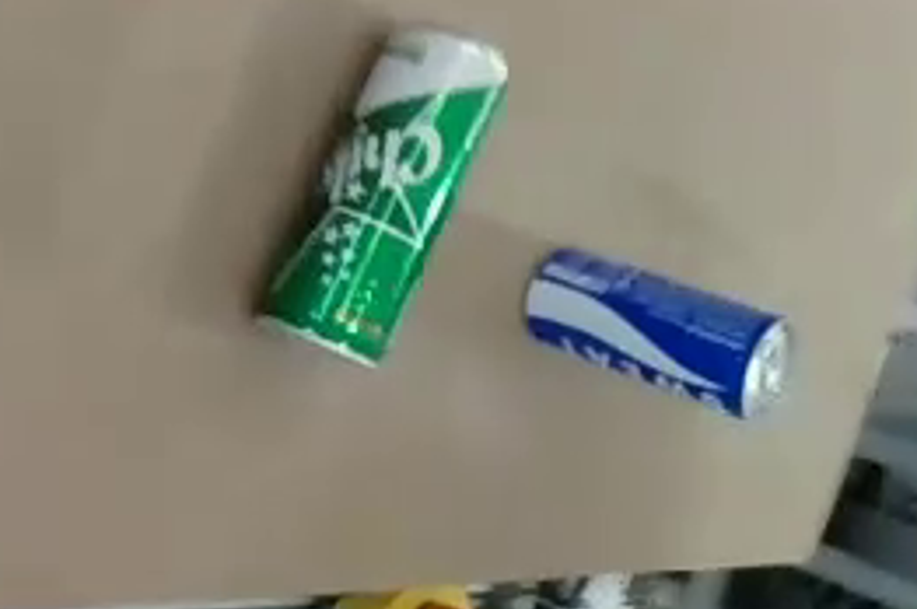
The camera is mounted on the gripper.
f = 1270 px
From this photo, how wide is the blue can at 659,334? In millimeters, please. 49 millimetres.
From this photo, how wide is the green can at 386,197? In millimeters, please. 54 millimetres.
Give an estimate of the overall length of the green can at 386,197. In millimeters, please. 130 millimetres.
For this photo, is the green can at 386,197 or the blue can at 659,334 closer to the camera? The green can.
